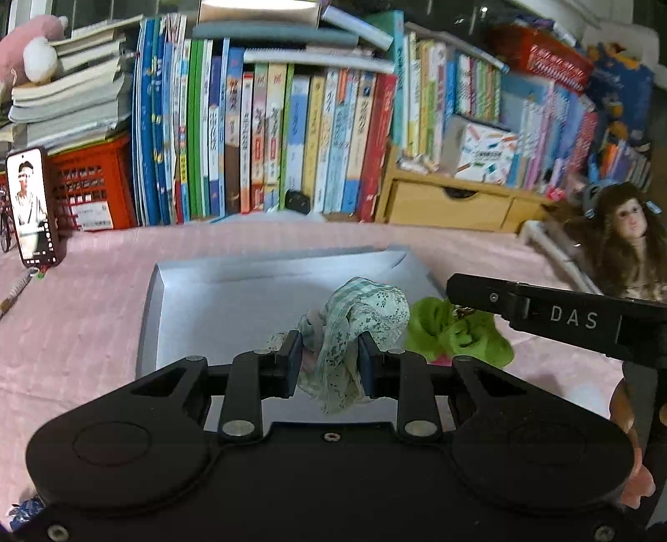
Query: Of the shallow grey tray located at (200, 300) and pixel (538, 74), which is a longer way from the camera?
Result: Pixel (538, 74).
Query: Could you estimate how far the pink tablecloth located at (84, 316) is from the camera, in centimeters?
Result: 25.0 cm.
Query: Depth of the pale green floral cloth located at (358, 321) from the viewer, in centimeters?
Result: 13.8 cm.
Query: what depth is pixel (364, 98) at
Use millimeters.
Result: 394 mm.
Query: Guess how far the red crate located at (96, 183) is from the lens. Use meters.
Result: 0.322 m.
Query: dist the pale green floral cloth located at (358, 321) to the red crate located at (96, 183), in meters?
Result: 0.400 m.
